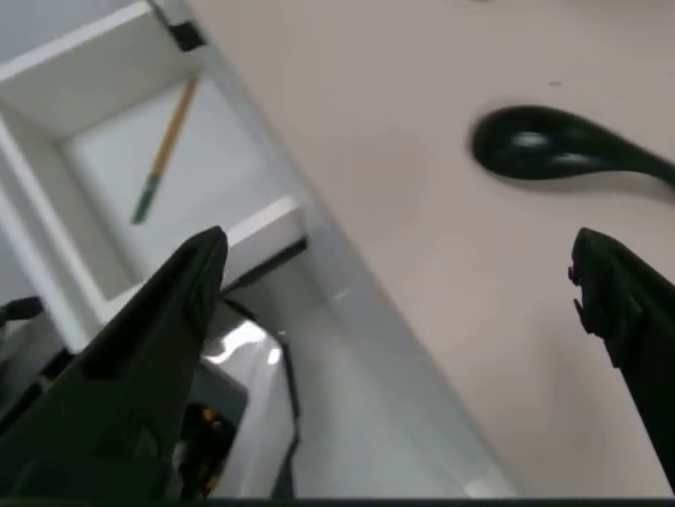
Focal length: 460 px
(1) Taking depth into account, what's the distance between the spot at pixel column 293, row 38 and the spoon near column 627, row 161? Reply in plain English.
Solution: ~19.1cm
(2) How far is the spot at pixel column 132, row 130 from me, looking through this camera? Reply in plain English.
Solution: Its depth is about 68.5cm.
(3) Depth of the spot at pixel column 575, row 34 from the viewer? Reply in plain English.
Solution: I'd say 26.6cm.
